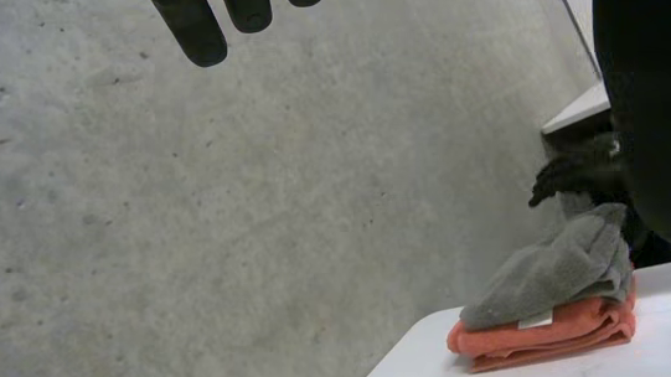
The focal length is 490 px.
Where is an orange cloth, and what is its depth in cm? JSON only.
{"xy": [595, 323], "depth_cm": 53.5}
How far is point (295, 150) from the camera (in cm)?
84.8
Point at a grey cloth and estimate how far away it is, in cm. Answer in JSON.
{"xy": [582, 263], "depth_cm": 53.6}
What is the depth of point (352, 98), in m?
1.010
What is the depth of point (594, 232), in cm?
55.2
